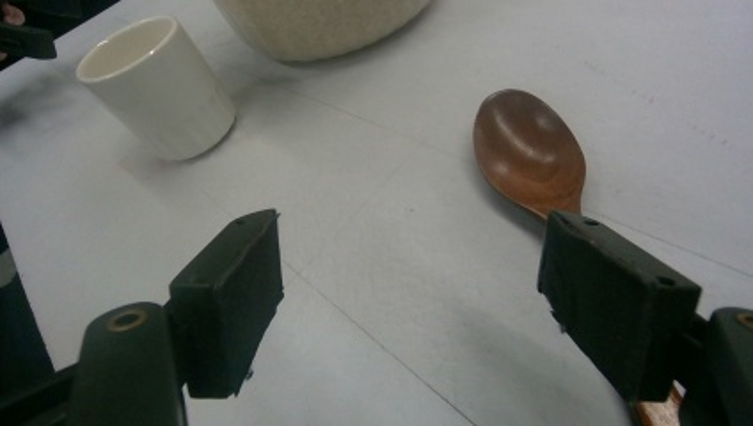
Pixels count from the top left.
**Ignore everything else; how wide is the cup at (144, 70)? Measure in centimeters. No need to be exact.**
Roughly 6 cm.

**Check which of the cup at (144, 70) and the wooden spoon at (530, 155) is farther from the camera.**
The cup is deeper.

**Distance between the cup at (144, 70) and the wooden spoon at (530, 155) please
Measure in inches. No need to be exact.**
About 8 in apart.

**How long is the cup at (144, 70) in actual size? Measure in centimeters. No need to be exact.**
About 9 cm, I think.

